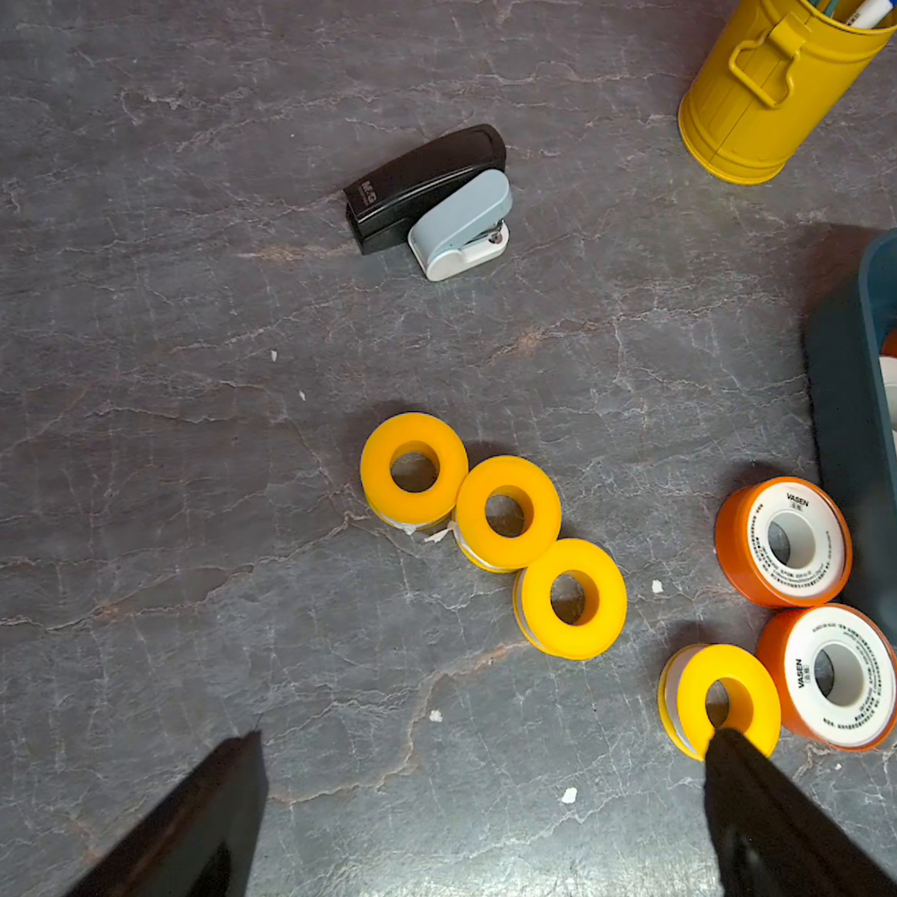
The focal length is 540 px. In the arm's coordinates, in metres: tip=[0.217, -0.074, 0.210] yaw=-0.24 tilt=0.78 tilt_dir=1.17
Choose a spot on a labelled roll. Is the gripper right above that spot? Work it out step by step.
Labelled roll: at (826, 655)
Spot straight below the gripper: (421, 674)
Error right in the image ≈ 0.242 m
Error up in the image ≈ 0.007 m
Image right, in the arm's axes = (cos(yaw), sin(yaw)) = (cos(-0.24), sin(-0.24)) = (0.971, -0.238)
Image up, in the arm's axes = (-sin(yaw), cos(yaw)) = (0.238, 0.971)
Move = error right × image right + error up × image up = 0.242 × (0.971, -0.238) + 0.007 × (0.238, 0.971) = (0.237, -0.051) m
Goal = tip + move = (0.217, -0.074) + (0.237, -0.051) = (0.454, -0.125) m
Distance to move = √(0.237² + (-0.051)²) = 0.242 m
Lined up (within 0.02 m)? 0.242 ≥ 0.02, so no
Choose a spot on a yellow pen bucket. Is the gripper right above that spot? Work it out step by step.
Yellow pen bucket: at (784, 63)
Spot straight below the gripper: (421, 674)
Error right in the image ≈ 0.203 m
Error up in the image ≈ 0.327 m
Image right, in the arm's axes = (cos(yaw), sin(yaw)) = (cos(-0.24), sin(-0.24)) = (0.971, -0.238)
Image up, in the arm's axes = (-sin(yaw), cos(yaw)) = (0.238, 0.971)
Move = error right × image right + error up × image up = 0.203 × (0.971, -0.238) + 0.327 × (0.238, 0.971) = (0.275, 0.269) m
Goal = tip + move = (0.217, -0.074) + (0.275, 0.269) = (0.492, 0.195) m
Distance to move = √(0.275² + 0.269²) = 0.385 m
Lined up (within 0.02 m)? 0.385 ≥ 0.02, so no
